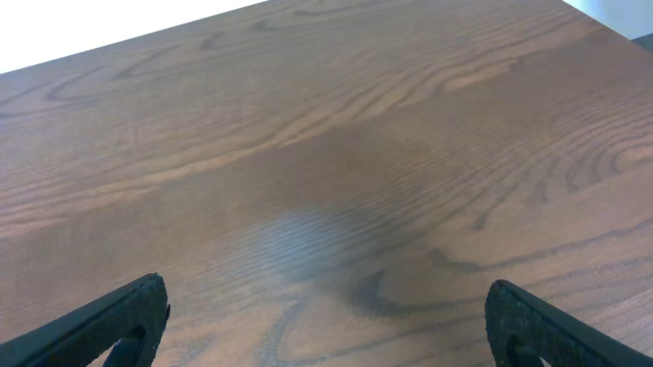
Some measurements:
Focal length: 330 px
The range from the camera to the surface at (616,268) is 0.28m.
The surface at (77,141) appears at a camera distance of 0.43m.
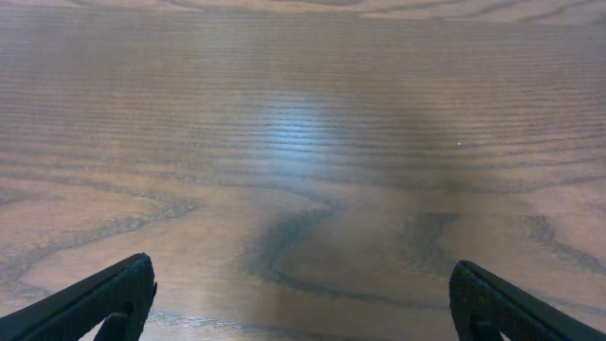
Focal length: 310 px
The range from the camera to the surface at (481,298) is 0.08m.
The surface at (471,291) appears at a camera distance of 0.08m.
